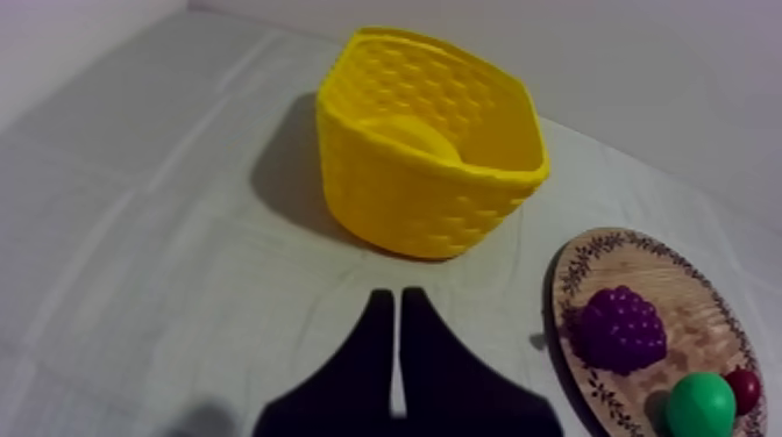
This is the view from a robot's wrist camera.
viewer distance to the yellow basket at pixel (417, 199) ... 32.6 cm
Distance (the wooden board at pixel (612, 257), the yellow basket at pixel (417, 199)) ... 27.4 cm
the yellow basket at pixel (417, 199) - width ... 17.3 cm
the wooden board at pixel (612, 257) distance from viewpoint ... 46.1 cm
